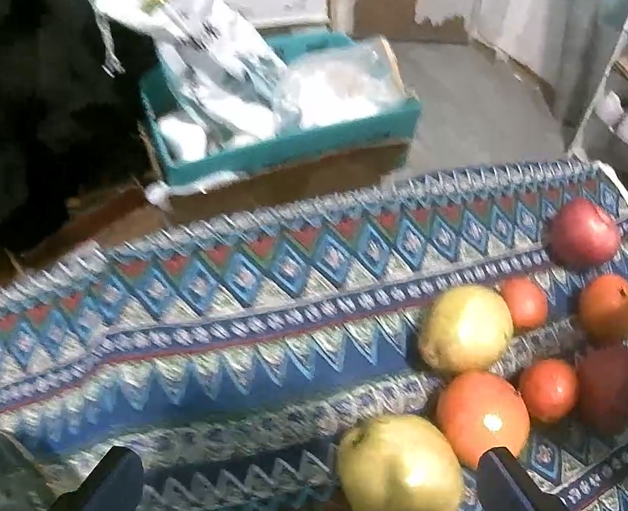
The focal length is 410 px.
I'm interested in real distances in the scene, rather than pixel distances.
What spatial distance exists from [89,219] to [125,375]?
55.7 cm

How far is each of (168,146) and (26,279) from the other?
0.962ft

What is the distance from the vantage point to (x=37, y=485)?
0.19 meters

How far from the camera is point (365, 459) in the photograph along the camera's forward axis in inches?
7.68

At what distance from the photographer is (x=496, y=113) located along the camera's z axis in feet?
4.05

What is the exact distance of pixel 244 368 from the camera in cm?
27.2

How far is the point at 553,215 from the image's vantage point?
0.39m

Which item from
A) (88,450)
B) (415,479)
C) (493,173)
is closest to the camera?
(415,479)

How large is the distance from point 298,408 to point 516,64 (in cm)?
179.5

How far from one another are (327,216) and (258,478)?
0.21m

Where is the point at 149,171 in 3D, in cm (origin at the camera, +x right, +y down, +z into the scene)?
(-31.4, -17.3, 72.9)

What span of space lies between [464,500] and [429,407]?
2.88 inches

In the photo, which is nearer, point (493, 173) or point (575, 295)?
point (575, 295)

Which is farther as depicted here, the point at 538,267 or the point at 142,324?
the point at 538,267

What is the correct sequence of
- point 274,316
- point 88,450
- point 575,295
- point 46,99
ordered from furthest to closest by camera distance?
point 46,99, point 575,295, point 274,316, point 88,450

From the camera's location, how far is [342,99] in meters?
0.53

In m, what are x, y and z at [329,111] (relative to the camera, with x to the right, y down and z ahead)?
(0.020, -0.194, 0.520)

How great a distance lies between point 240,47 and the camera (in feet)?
1.80

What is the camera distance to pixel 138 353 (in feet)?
0.84

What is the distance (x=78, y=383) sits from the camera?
10.15 inches

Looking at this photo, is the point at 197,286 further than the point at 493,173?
No

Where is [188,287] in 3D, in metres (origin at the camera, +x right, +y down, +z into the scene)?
(-0.097, 0.023, 0.302)

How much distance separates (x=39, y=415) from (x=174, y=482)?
14.0 centimetres
